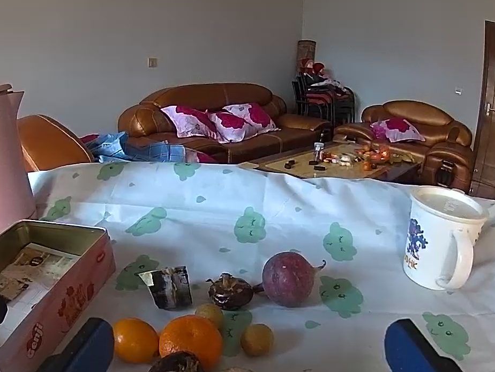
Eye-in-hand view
<question>Which side edge of the image does the dark fruit at (287, 274) manage to be nearer to than the white mug, left or right?</question>
<answer>left</answer>
<question>If a vertical crop line were drawn between the dark fruit at (287, 274) and the white mug, which side, left or right, should you keep to retain the dark fruit at (287, 274)?</question>
<answer>left</answer>
